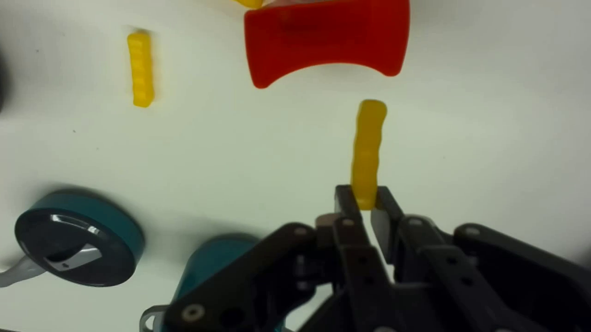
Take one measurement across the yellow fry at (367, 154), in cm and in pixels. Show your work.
Real size ≈ 1.2 cm
Endpoints: (353, 153), (378, 156)
Apparent size = √((378 − 353)² + (156 − 153)²) = 25 px
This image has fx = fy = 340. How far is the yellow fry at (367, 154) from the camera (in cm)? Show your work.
Depth = focal length × real size / apparent size = 340 × 1.2 / 25 = 16.3 cm
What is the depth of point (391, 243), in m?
0.139
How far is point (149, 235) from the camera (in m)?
0.355
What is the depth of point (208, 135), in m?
0.277
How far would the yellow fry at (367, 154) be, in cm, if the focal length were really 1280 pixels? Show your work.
Depth = focal length × real size / apparent size = 1280 × 1.2 / 25 = 61.4 cm
